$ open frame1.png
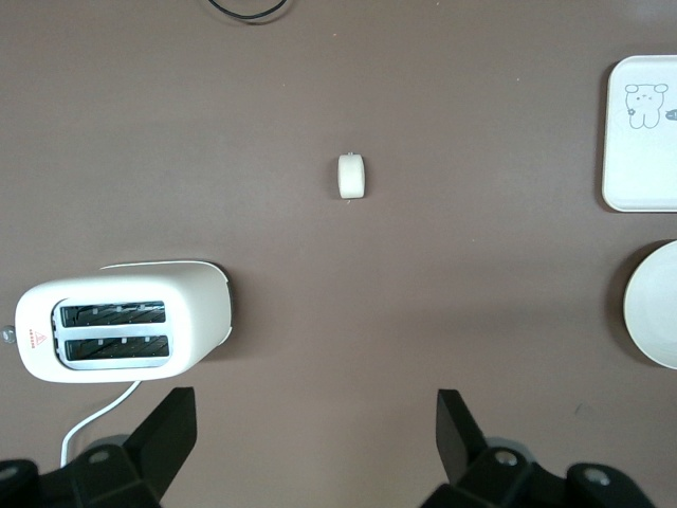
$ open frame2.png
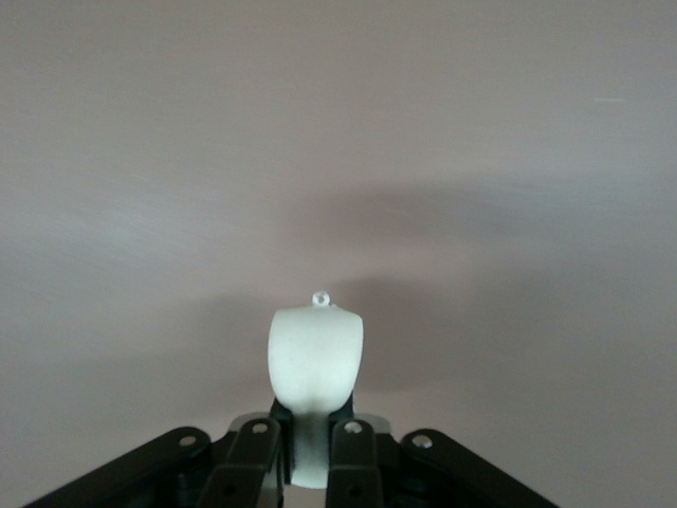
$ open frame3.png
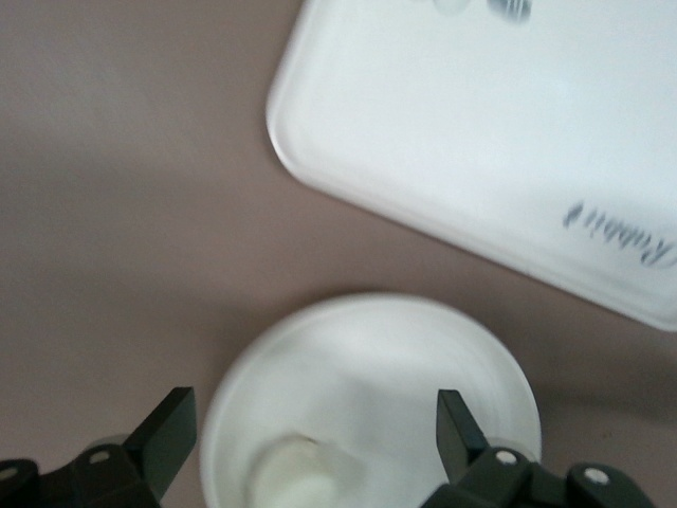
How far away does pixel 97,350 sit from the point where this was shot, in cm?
23.8 cm
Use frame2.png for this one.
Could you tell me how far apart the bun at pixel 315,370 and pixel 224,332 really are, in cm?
10.7 cm
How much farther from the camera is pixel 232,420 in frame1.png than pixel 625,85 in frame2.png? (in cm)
43.0 cm
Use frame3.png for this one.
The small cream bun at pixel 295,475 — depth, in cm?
23.8 cm
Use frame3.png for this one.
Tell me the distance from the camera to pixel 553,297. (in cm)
25.9 cm
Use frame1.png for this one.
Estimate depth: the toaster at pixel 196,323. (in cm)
50.0 cm
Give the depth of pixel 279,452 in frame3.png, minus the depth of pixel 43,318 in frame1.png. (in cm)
-24.4 cm
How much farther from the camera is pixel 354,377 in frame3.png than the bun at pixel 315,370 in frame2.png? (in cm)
11.5 cm
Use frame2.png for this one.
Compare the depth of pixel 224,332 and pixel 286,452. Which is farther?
pixel 224,332
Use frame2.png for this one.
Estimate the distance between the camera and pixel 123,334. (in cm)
21.8 cm
